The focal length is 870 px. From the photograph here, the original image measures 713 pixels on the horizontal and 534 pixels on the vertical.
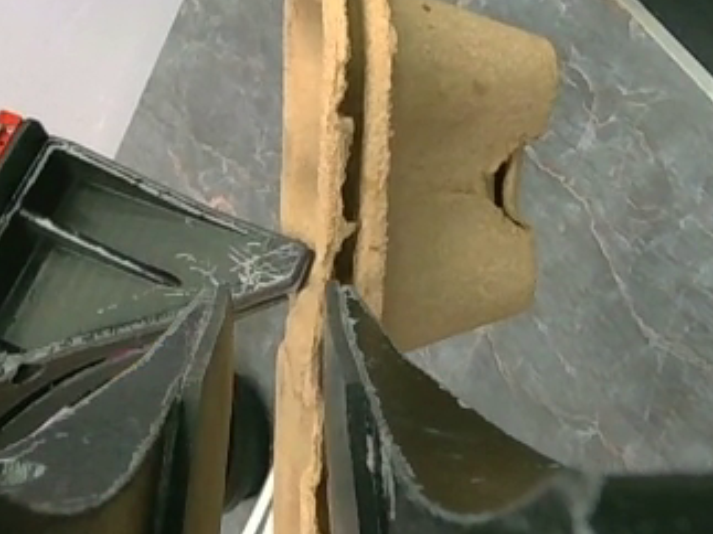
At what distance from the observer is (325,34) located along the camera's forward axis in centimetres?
14.8

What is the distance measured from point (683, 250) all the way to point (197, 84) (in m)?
0.430

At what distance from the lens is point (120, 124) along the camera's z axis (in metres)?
0.810

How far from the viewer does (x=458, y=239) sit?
18.2 centimetres

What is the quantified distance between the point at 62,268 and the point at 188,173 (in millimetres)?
424

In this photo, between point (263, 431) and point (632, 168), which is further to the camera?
point (263, 431)

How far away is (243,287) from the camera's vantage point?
0.236 metres

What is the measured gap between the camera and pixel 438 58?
16.4 cm

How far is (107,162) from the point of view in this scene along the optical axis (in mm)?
246

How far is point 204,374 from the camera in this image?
11.2 cm

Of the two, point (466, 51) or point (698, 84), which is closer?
point (466, 51)

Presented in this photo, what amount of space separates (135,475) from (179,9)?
2.179ft

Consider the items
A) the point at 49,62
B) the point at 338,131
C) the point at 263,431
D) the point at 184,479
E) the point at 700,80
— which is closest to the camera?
the point at 184,479

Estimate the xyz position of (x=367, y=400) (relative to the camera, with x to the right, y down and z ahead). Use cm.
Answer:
(0.1, 1.5, 10.2)

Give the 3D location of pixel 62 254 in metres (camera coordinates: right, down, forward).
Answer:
(-0.083, -0.003, 0.238)

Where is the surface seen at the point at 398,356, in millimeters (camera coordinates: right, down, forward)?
(5, 11, 112)

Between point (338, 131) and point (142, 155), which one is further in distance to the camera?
point (142, 155)

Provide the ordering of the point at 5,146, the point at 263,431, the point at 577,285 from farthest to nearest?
1. the point at 263,431
2. the point at 577,285
3. the point at 5,146

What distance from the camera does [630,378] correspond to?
0.333 m

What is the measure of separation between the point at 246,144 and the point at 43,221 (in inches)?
13.88

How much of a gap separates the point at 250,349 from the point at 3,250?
0.336 metres

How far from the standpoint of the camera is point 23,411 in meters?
0.231

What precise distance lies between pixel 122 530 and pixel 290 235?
18.1cm
